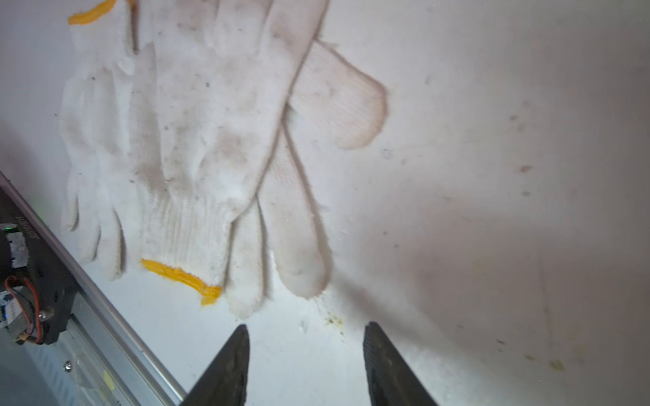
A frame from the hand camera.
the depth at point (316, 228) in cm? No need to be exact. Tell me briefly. Close to 14 cm.
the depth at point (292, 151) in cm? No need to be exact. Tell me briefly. Close to 14 cm.
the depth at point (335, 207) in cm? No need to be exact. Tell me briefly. Close to 13 cm.
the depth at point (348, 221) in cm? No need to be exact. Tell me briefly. Close to 13 cm.
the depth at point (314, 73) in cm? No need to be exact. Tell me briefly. Close to 13 cm.
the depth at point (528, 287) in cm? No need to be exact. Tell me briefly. Close to 11 cm.
